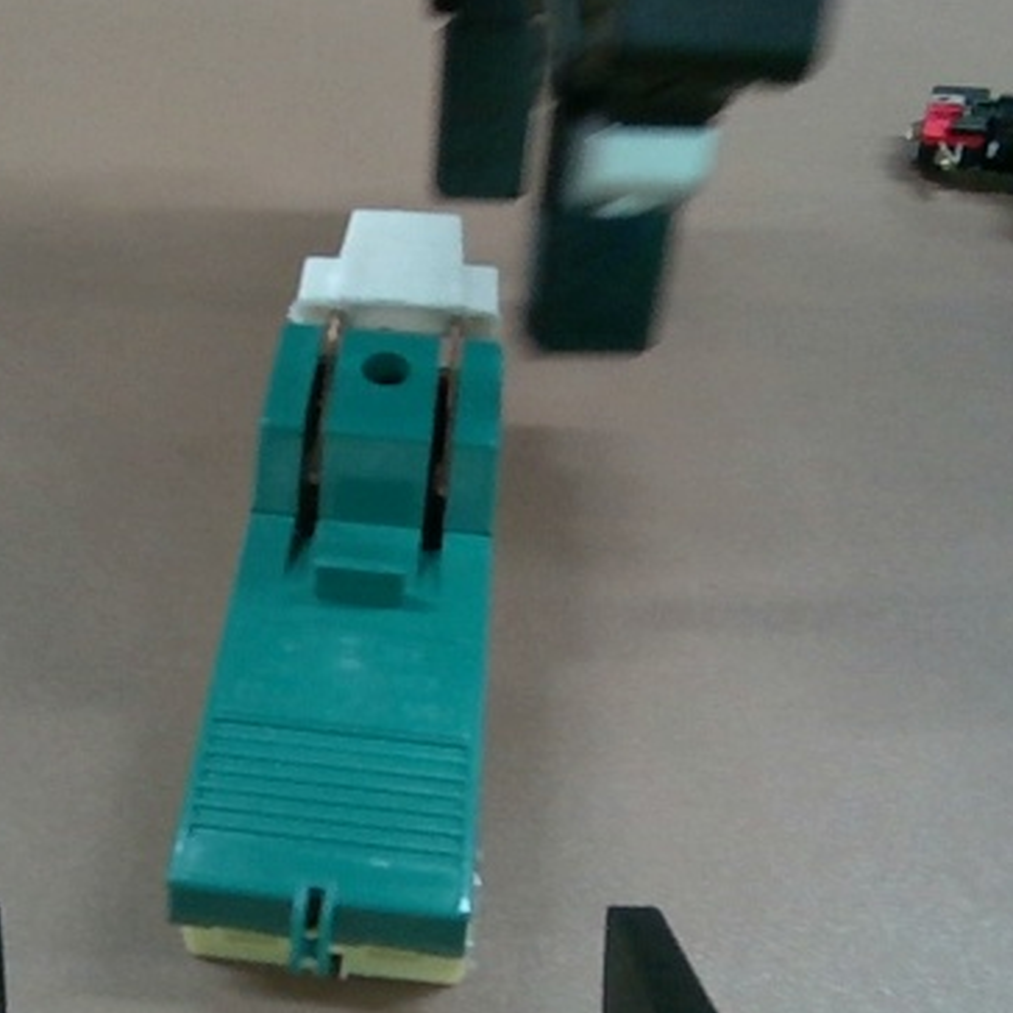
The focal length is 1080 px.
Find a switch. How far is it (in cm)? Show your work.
Pixel: (340, 638)
Endpoints: (233, 582), (489, 604)
Size in pixels = √((489 - 233)² + (604 - 582)²) = 257 px
Actual size ≈ 4.2 cm
Depth = focal length · actual size / size in pixels = 1080 · 4.2 / 257 = 17.6 cm
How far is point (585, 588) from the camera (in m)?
0.220
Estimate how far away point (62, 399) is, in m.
0.250
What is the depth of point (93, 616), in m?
0.212
